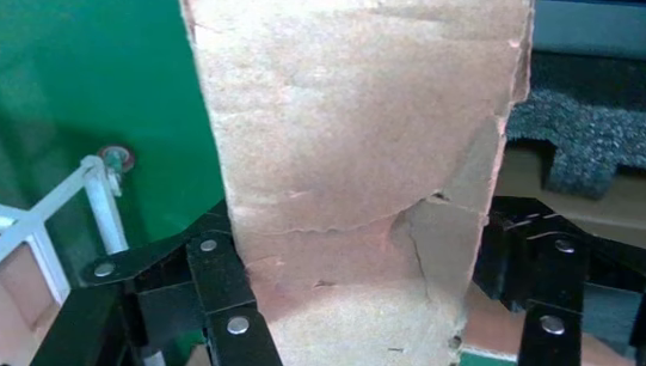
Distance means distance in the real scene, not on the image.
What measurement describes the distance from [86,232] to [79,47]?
53.3 centimetres

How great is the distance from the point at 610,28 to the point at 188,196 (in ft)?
4.099

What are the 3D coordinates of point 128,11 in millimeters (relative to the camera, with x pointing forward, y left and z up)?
(1125, 424, 375)

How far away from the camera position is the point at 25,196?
5.593 feet

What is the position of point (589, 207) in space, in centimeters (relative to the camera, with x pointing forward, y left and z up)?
(37.1, -19.3, -1.8)

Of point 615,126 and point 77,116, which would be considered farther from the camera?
point 77,116

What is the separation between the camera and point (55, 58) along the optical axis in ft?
4.189

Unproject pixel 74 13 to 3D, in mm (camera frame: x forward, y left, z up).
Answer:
(1176, 566, 386)

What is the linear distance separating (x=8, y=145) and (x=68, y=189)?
526mm

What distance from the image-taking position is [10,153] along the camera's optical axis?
1583 mm

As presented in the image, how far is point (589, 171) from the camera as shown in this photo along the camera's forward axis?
357mm

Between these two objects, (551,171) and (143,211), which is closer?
(551,171)

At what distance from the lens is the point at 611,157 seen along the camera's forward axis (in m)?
0.344

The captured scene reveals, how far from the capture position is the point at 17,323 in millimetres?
1101

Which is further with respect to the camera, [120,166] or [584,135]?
[120,166]

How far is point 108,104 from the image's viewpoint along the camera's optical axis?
1.323 m

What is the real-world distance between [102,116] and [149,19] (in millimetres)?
358

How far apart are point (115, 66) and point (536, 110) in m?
1.116

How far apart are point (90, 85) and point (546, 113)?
1.221 metres

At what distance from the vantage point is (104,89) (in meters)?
1.295

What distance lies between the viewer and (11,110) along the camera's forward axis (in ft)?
4.768
